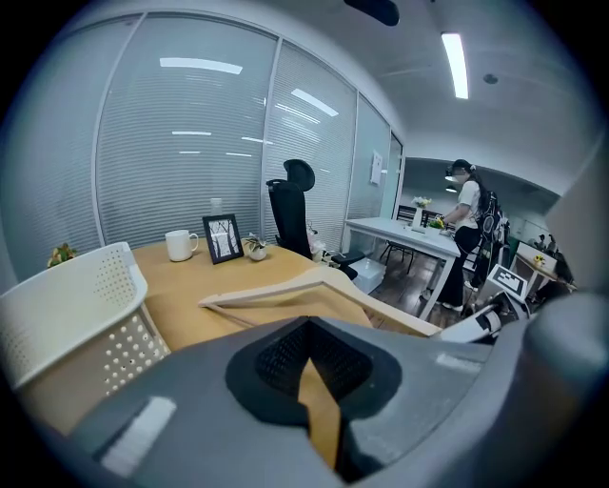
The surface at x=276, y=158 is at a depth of 0.922m.
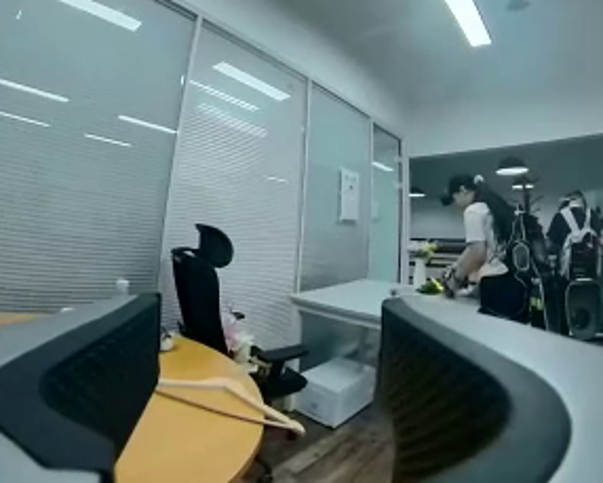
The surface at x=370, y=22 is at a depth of 2.885m.
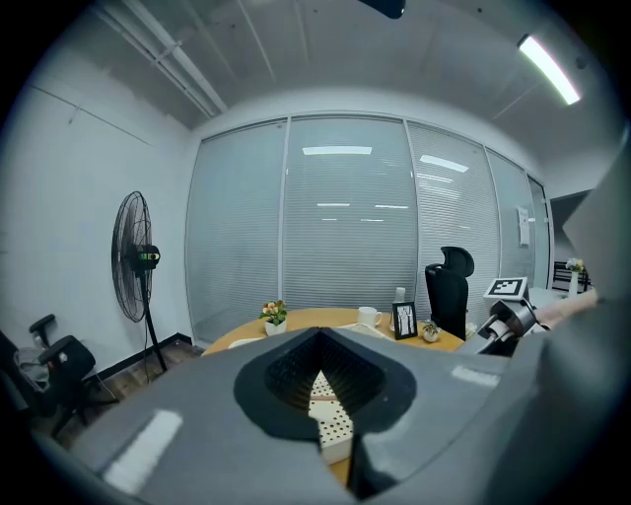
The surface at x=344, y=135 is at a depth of 1.032m.
